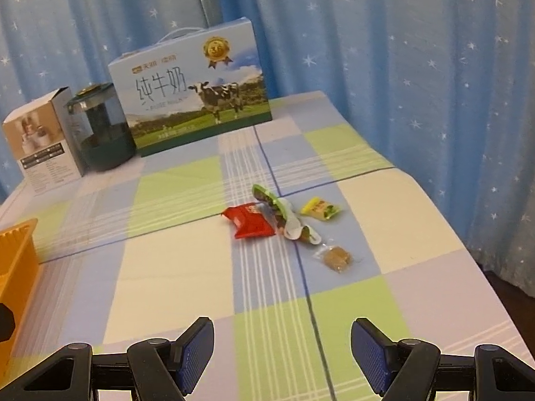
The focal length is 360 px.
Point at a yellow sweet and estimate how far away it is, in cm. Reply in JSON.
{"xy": [321, 208], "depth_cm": 42.0}
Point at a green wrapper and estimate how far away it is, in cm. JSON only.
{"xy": [269, 200], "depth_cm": 41.7}
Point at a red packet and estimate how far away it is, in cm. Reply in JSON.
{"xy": [250, 222], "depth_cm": 41.3}
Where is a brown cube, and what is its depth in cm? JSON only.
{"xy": [335, 259], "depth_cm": 35.5}
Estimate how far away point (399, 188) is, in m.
0.44
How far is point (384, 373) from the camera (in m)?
0.09
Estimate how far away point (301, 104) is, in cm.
71.5
